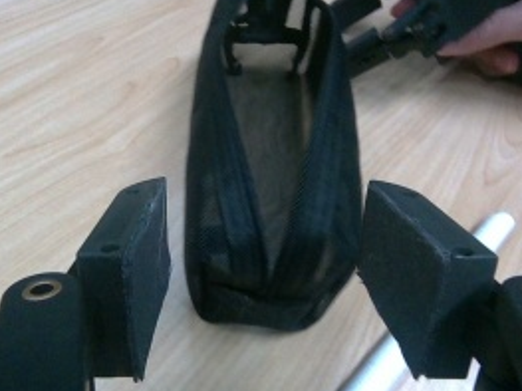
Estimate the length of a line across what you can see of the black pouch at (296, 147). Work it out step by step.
Real size ≈ 6.6 cm
Edge pixels: (189, 147), (356, 147)
Size in the image = 356 - 189 = 167 px
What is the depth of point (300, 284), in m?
0.16
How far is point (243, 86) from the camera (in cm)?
29.7
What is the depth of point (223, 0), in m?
0.25
